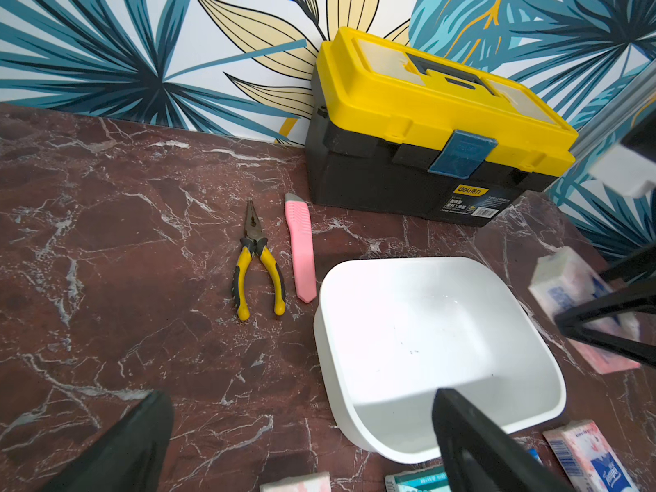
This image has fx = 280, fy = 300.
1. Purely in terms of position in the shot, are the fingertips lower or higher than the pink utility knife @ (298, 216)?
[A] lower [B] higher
A
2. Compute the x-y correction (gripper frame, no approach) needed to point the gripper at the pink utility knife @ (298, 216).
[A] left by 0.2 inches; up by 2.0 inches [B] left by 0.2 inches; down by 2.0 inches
B
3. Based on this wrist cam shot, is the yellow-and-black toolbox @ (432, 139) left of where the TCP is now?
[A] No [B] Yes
A
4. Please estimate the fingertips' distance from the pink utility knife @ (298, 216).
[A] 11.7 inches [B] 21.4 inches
A
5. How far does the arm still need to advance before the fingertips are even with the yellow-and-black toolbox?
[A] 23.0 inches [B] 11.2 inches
B
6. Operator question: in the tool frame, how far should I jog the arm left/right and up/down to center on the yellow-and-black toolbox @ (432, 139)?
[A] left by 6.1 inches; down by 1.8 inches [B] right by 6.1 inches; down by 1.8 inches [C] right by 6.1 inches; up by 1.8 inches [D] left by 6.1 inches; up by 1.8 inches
C
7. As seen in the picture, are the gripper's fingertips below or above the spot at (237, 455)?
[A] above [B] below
A
